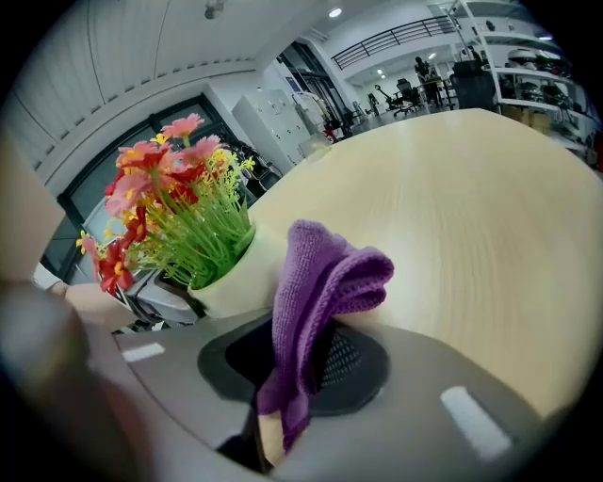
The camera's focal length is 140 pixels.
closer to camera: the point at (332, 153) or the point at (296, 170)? The point at (332, 153).
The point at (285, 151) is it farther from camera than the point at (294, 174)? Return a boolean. True
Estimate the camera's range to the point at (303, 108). 237.6 centimetres.
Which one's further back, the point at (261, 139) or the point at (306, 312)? The point at (261, 139).
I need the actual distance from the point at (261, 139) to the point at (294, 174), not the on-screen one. 186.8 centimetres.
